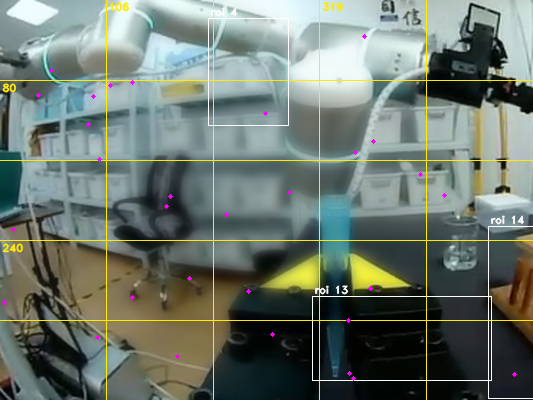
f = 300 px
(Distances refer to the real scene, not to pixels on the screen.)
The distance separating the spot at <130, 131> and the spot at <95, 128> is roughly 1.09 m.
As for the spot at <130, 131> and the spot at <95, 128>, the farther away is the spot at <95, 128>.
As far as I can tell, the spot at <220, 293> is 2.05 m from the camera.
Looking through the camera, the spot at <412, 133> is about 1.82 m away.
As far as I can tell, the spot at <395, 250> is 0.55 m from the camera.
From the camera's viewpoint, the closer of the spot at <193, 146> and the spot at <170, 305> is the spot at <170, 305>.
